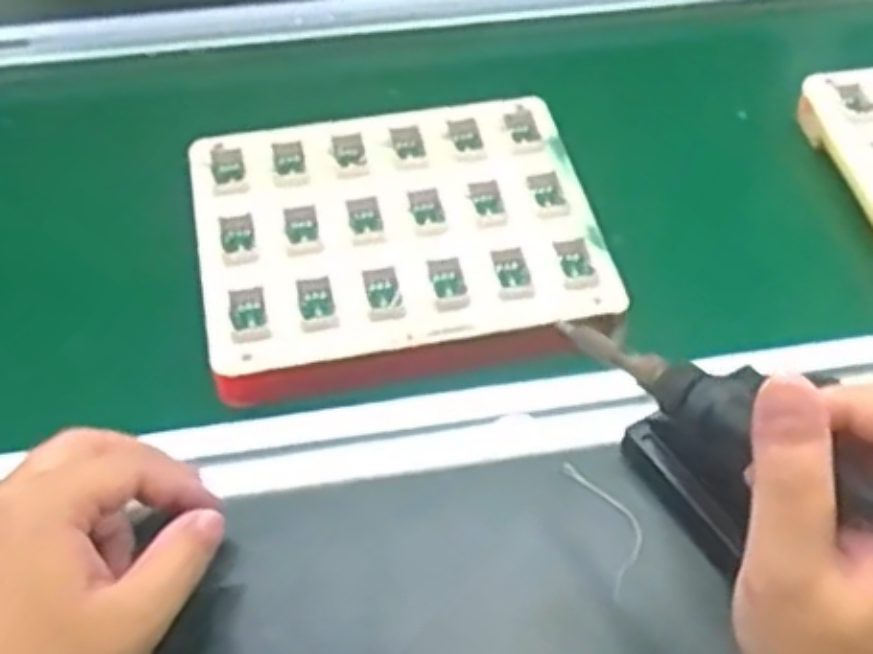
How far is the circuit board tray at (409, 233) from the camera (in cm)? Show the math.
Opposite edges: (198, 276), (599, 224)
True span ≈ 21.3 cm
Span in pixels = √((599 - 198)² + (276 - 224)²) = 404 px
Focal length ≈ 1160 px
Distance = focal length × true span / span in pixels = 1160 × 21.3 / 404 = 61.2 cm
